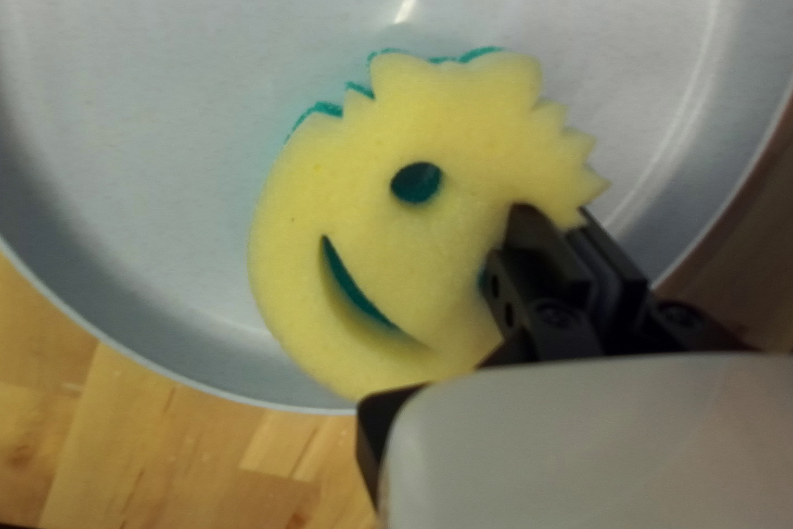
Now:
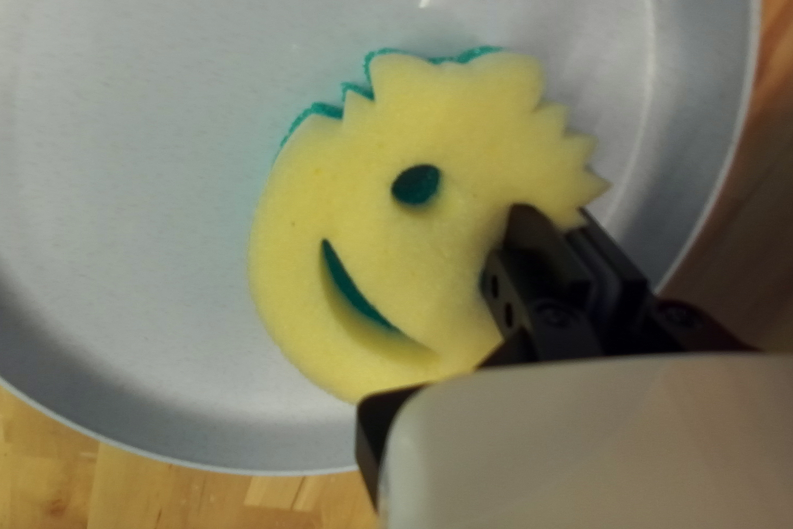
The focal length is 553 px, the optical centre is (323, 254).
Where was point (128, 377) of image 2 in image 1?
[143, 283]
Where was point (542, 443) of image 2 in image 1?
on the gripper
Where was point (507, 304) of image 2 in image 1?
on the gripper
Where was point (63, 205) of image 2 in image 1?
[111, 51]
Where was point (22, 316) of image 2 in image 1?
[36, 186]
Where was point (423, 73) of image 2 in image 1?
moved
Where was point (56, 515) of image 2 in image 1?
[18, 466]
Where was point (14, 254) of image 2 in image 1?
[41, 106]
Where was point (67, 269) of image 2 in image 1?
[99, 135]
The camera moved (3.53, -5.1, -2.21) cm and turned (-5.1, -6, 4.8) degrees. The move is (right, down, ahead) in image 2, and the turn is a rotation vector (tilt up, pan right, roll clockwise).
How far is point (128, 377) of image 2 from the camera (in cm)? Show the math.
Same point in image 1: (143, 283)
Lens distortion: small
With the camera's turn undone = (143, 283) rotated by (5.1, 6, -4.8) degrees = (206, 246)
Disparity in y = 246 − 377 = -131 px
Pixels from centre = 246 − 254 = -8 px
Depth = (focal length × move down − pixels from centre × move ahead) ÷ disparity = (553 × (-5.1) − (-8) × (-2.21)) ÷ (-131) = (-2820.3 − 17.68) ÷ (-131) = -2837.98 ÷ (-131) = 21.7 cm
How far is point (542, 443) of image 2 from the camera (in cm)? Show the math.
Same point in image 1: it moves with the camera, so can't triangulate
Estimated depth ≈ 6.8 cm
